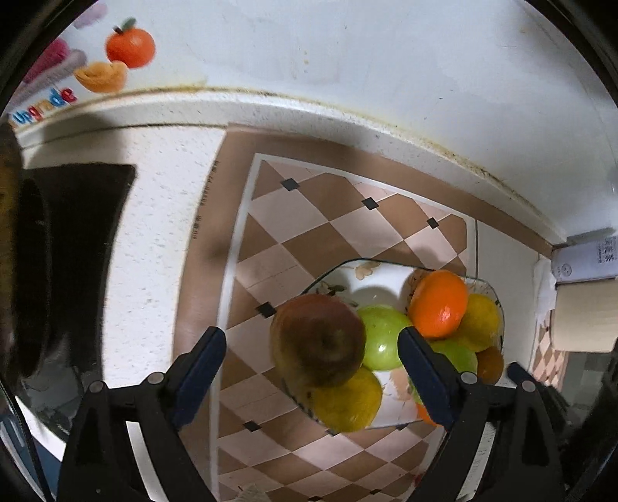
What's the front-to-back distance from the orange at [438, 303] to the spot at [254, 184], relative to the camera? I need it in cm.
Roughly 4.8 cm farther from the camera.
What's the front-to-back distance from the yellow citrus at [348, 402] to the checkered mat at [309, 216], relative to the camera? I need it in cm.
Roughly 7.5 cm farther from the camera.
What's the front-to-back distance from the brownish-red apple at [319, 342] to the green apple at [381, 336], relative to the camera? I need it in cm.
Roughly 3.8 cm farther from the camera.
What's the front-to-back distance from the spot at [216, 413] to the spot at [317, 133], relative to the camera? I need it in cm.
Roughly 4.0 cm farther from the camera.
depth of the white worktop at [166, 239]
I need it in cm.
I'd estimate 19.1 cm.
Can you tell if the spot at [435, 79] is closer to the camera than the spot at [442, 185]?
Yes.
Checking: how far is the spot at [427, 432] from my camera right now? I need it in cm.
It's roughly 21.5 cm from the lens.
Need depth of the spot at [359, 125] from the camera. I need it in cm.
19.7 cm or so.
